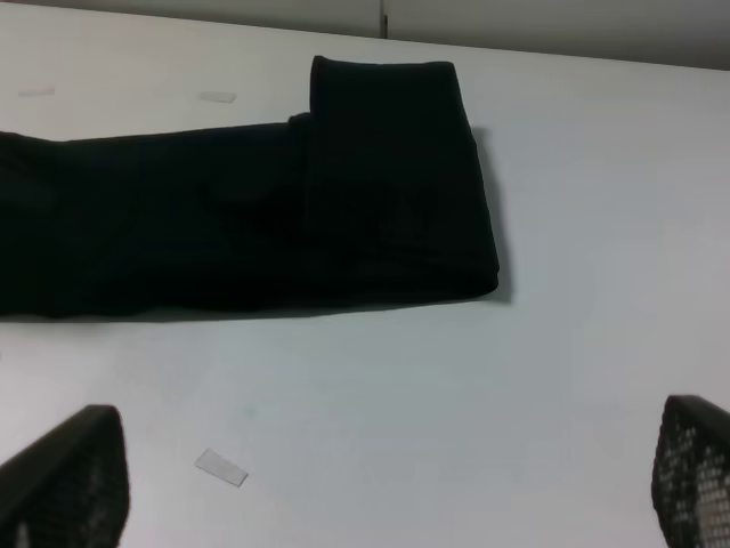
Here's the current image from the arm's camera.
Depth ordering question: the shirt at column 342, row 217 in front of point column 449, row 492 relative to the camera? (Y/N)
N.
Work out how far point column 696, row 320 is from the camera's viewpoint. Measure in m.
0.461 m.
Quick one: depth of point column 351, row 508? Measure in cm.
Close to 38.0 cm.
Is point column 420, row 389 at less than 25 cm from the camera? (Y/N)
N.
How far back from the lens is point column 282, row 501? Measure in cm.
Looks like 38.3 cm.
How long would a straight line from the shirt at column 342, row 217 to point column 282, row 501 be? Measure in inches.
It's about 7.4 in.
